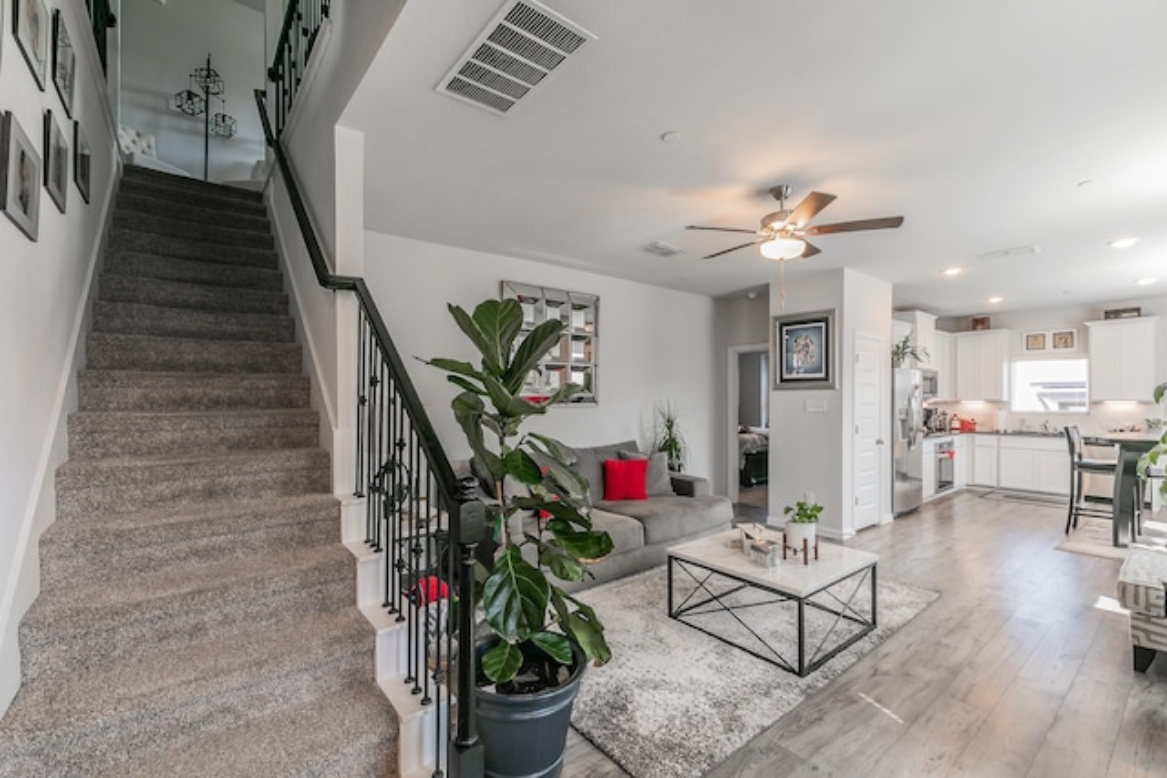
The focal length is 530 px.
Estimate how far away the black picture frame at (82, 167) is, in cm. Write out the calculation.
Opposite edges: (82, 127), (82, 200)
True span ≈ 34.3 cm
Span in the image = 200 - 127 = 73 px
Distance = focal length · true span / span in the image = 530 · 34.3 / 73 = 249.0 cm
